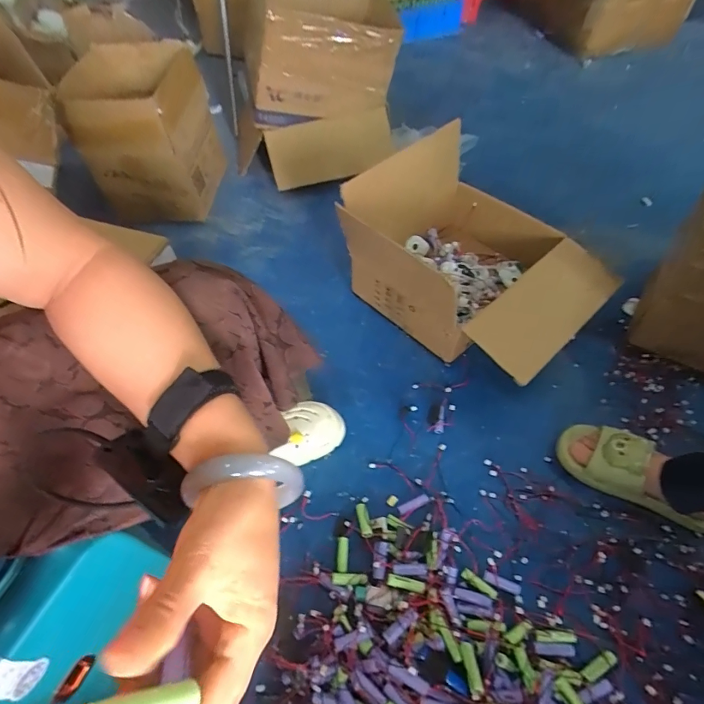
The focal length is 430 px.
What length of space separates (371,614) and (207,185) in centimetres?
97.2

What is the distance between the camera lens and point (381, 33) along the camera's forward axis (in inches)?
36.18

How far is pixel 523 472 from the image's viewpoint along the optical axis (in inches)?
27.64

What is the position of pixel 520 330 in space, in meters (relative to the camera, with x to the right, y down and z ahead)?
(0.338, -0.042, 0.858)

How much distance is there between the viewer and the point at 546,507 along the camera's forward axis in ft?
2.202

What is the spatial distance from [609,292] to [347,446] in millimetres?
568

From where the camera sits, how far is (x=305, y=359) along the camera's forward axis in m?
0.478

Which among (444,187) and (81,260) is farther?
(444,187)

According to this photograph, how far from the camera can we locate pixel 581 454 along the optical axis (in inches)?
27.25

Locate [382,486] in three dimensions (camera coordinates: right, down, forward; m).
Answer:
(0.050, 0.219, 0.697)

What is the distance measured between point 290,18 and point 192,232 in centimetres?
51.1

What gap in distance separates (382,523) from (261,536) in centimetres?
45.4

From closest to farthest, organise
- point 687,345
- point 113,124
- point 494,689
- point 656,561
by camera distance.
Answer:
point 494,689
point 656,561
point 687,345
point 113,124

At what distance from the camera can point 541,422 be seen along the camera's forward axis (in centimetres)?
76.0

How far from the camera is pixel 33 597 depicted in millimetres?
376

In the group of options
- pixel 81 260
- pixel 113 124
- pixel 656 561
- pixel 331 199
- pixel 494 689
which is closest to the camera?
pixel 81 260

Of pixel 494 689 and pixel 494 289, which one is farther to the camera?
pixel 494 289

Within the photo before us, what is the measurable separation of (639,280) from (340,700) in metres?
0.982

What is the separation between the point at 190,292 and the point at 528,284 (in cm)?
72.1

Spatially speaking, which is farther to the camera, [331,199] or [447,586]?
[331,199]

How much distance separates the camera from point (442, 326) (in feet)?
2.423

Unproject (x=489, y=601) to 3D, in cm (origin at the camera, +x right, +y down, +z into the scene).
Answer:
(18.9, 34.3, 58.9)

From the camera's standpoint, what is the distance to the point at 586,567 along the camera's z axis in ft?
2.027
